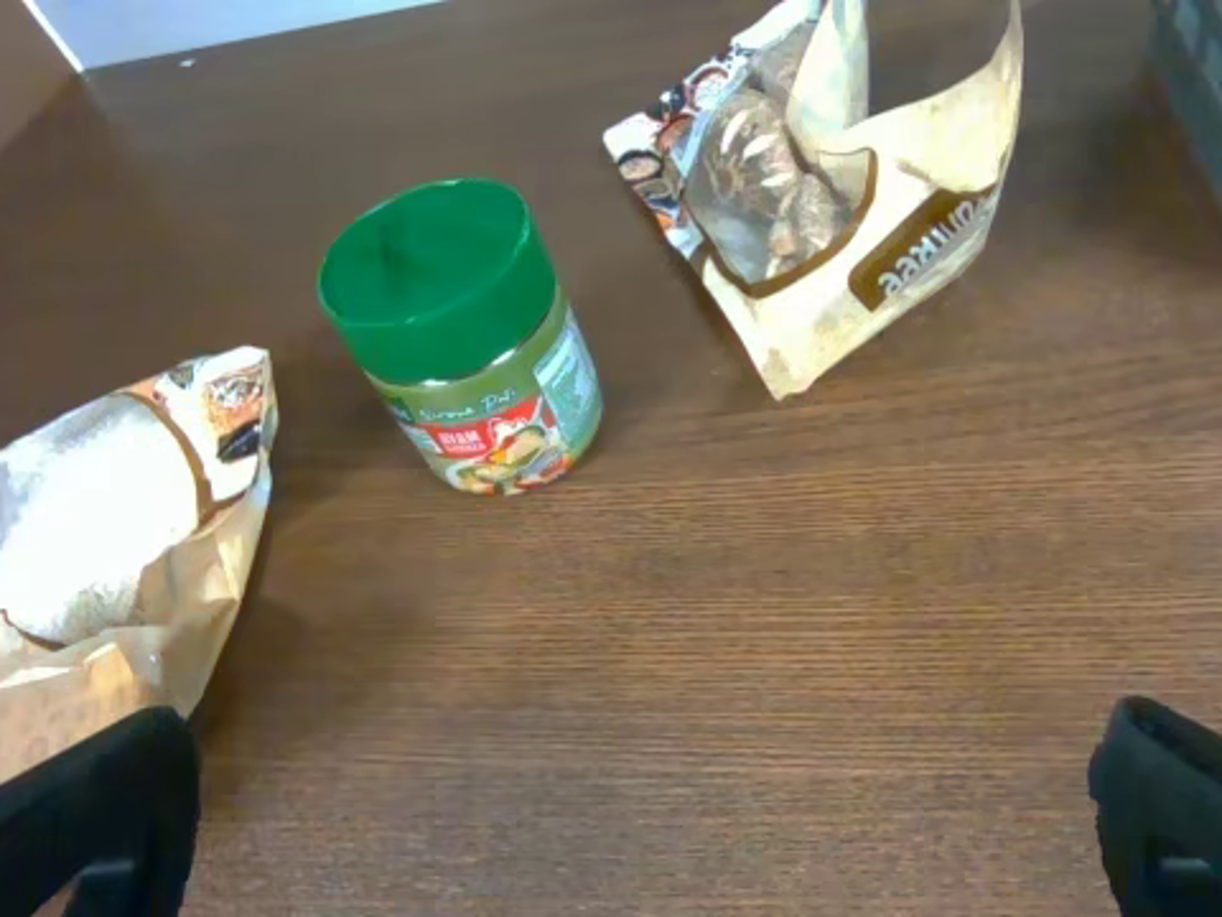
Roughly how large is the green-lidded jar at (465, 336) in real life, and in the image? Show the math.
Physical span ≈ 10.1 cm
Endpoints: (397, 199), (540, 486)
Span in pixels = √((540 − 397)² + (486 − 199)²) = 321 px
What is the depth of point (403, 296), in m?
0.23
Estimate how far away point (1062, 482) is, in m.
0.25
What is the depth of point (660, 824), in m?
0.21
